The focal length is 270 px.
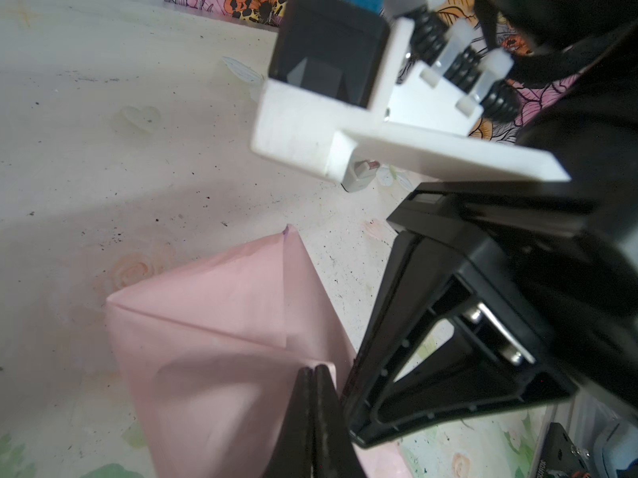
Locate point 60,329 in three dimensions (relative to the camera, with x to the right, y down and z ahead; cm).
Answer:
(-17.4, 5.7, 17.9)

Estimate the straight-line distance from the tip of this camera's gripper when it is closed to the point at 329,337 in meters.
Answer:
0.029

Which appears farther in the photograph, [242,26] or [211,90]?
[242,26]

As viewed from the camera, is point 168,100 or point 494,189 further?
point 168,100

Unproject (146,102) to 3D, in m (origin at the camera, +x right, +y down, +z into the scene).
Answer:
(-0.183, -0.135, 0.277)

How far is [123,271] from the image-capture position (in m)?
0.210

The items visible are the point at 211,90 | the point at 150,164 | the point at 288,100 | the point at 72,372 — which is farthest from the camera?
the point at 211,90

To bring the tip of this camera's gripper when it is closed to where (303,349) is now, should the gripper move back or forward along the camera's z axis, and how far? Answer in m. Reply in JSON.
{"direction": "forward", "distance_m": 0.022}

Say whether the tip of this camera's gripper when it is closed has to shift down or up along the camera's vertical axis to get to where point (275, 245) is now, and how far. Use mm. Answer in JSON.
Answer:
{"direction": "up", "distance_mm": 45}

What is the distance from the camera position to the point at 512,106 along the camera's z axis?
0.317ft

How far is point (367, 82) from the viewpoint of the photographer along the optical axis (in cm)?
7.5

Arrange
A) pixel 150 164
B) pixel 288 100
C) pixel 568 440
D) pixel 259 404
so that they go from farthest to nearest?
pixel 568 440 → pixel 150 164 → pixel 259 404 → pixel 288 100

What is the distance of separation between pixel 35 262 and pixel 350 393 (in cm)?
22.8

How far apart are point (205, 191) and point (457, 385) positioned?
25.7 centimetres

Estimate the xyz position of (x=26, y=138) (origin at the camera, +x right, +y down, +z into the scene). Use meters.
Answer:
(-0.236, -0.076, 0.210)

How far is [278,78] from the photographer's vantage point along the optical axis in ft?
0.247

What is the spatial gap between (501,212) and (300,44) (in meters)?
0.076

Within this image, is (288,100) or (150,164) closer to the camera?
(288,100)

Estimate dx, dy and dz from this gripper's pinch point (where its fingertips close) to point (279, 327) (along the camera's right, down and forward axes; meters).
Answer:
(-0.015, -0.013, 0.020)

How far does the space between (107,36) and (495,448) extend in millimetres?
633

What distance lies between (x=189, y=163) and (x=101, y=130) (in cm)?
7.7

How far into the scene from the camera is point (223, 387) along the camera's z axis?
3.91 inches

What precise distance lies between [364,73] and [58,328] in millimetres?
236

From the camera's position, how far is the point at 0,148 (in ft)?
0.654

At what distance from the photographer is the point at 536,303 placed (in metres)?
0.084

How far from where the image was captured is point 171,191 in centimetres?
25.4

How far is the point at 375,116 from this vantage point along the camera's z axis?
2.99 inches
